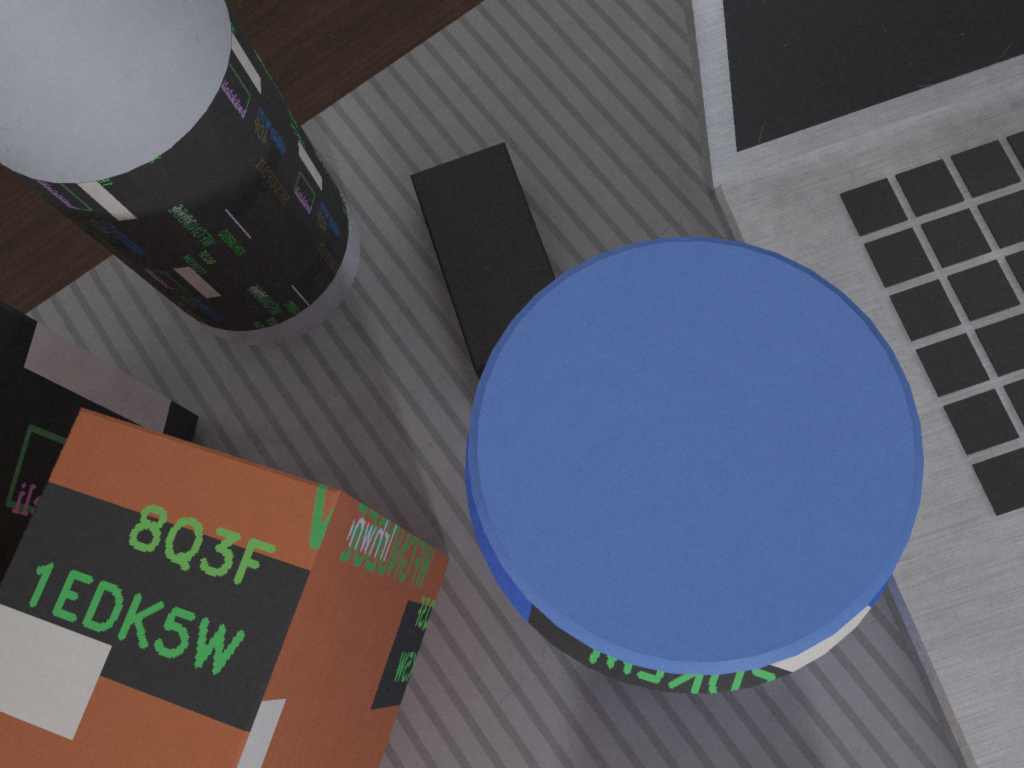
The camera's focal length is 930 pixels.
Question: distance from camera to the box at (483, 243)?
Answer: I'd estimate 29.9 cm.

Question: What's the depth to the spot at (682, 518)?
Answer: Its depth is about 15.8 cm.

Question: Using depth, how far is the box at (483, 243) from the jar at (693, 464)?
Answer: It's about 15.6 cm.

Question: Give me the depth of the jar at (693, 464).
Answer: Around 16.1 cm.

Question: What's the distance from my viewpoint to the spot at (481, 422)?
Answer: Looks like 16.7 cm.

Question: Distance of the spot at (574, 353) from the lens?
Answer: 16.9 cm or so.

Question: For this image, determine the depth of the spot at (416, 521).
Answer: The camera is 30.0 cm from the spot at (416, 521).

